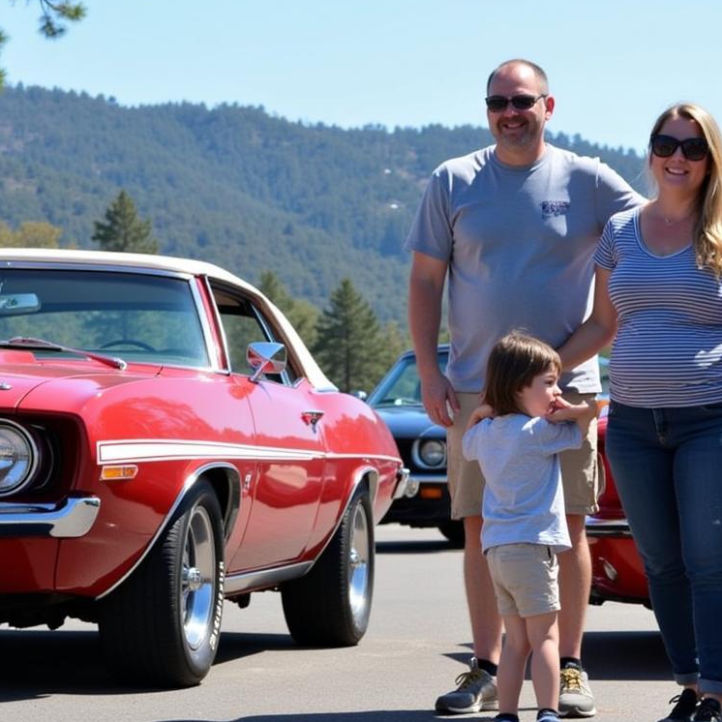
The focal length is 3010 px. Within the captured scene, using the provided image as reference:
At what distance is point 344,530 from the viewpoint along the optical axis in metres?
14.4

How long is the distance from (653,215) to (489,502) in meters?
1.25

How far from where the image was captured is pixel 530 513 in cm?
932

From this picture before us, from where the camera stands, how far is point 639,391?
9919mm

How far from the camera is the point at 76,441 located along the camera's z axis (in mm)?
10485

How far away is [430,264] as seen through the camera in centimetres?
1109

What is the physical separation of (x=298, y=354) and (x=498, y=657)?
14.6ft

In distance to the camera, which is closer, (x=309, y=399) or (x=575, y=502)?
(x=575, y=502)

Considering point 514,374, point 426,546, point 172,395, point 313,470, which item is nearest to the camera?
point 514,374

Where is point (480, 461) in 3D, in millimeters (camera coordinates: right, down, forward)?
(378, 316, 9498)

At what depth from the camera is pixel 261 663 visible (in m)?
13.2

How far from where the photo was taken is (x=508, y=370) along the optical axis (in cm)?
933

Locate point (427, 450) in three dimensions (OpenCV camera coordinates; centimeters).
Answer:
(61, 82, 2771)

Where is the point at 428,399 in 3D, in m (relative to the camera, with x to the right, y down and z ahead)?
(0.24, 0.14, 10.91)

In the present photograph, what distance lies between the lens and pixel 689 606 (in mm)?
10093

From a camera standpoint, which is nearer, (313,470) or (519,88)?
(519,88)

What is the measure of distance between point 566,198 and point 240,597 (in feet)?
11.9

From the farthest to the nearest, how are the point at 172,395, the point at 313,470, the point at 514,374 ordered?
the point at 313,470, the point at 172,395, the point at 514,374

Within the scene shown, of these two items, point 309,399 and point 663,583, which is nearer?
point 663,583

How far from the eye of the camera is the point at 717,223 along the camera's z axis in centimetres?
975

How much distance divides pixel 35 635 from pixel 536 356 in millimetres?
6153

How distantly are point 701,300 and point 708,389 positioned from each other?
29cm

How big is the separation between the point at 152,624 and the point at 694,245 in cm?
249
